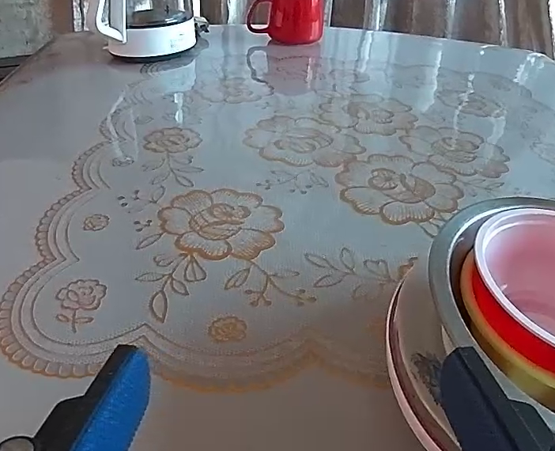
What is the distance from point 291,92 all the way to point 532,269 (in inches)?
15.37

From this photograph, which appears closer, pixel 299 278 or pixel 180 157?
pixel 299 278

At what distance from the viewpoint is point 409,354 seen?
210 millimetres

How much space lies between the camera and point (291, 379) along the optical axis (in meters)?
0.245

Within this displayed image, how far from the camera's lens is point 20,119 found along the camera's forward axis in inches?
19.55

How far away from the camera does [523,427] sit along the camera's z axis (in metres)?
0.073

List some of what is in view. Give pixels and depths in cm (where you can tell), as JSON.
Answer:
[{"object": "glass kettle", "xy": [148, 13]}, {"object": "red mug", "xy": [294, 15], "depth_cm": 70.8}, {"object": "table", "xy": [219, 223], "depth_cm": 35.1}]

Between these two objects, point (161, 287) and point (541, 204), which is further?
point (161, 287)

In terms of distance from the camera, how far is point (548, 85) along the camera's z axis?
0.683 meters

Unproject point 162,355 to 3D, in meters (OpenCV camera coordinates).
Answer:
(-0.063, 0.070, 0.253)

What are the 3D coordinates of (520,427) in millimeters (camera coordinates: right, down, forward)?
(43, 36, 73)

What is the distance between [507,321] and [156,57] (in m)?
0.622

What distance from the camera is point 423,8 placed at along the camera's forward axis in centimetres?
172.0

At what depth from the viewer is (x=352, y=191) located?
1.295ft

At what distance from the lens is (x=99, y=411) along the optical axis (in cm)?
8.4

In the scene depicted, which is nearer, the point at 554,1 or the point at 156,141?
the point at 156,141

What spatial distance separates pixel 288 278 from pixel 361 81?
1.293 ft

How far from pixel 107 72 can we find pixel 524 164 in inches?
21.22
